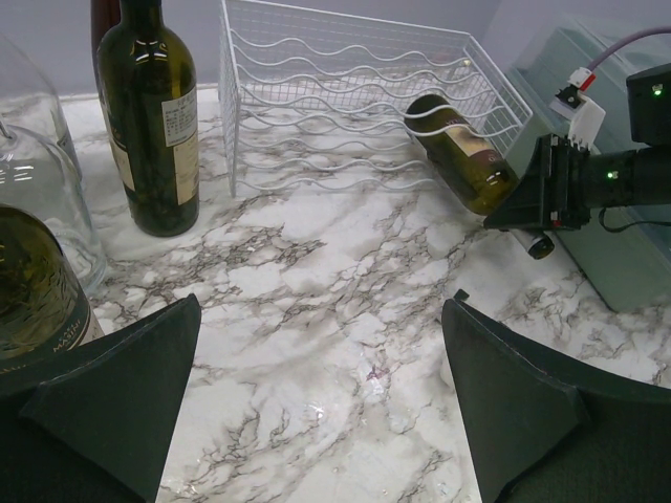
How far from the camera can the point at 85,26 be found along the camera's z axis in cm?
51.0

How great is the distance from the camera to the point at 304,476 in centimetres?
35.5

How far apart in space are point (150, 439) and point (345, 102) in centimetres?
66.8

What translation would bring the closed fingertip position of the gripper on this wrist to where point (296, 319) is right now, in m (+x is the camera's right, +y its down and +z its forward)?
(-0.039, 0.048, 0.292)

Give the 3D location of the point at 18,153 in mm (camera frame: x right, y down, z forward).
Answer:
(-229, -74, 290)

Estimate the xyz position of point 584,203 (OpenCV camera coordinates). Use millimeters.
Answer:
(262, -56, 434)

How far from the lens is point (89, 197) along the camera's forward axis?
465mm

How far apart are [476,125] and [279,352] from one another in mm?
584

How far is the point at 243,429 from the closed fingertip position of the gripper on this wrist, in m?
0.266

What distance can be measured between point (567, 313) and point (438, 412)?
0.823 ft

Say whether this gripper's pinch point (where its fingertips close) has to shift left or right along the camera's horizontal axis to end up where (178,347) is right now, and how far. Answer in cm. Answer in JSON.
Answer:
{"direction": "left", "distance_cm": 4.4}

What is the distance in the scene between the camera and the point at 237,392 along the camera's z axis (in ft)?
1.251

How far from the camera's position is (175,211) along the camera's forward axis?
43.0 cm

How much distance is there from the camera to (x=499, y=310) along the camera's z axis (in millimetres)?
516

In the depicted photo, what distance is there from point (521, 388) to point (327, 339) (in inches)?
14.07

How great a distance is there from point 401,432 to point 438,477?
5.2 cm

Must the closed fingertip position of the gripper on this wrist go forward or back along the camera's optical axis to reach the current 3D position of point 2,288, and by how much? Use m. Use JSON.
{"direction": "forward", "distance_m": 0.041}

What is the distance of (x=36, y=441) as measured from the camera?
69mm

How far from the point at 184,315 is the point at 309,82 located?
65.2cm

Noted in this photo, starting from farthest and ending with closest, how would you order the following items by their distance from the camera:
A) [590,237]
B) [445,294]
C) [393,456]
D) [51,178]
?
[590,237] > [445,294] > [393,456] > [51,178]

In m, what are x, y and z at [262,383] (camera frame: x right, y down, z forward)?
(-0.073, 0.121, 0.392)

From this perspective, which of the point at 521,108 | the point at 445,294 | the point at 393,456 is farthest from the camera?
the point at 521,108

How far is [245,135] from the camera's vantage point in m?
0.588

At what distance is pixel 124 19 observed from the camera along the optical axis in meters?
0.298

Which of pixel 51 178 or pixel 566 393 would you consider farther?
pixel 51 178

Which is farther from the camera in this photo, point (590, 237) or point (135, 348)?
point (590, 237)

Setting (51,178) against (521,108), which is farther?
(521,108)
